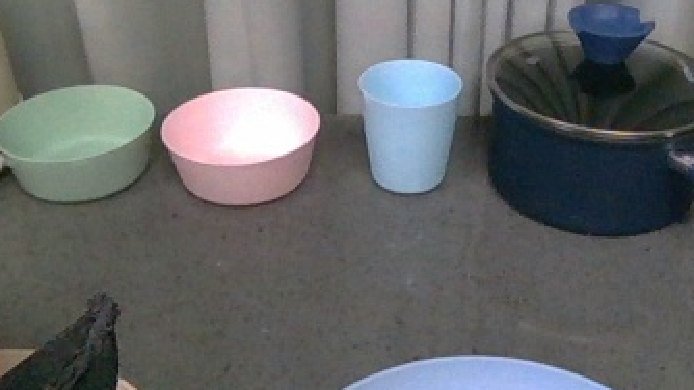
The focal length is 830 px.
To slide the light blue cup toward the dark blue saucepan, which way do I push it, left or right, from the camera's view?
right
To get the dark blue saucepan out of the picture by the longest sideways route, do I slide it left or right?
left
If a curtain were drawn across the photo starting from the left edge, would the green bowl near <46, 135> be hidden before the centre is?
yes
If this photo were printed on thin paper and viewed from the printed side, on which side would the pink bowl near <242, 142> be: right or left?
left
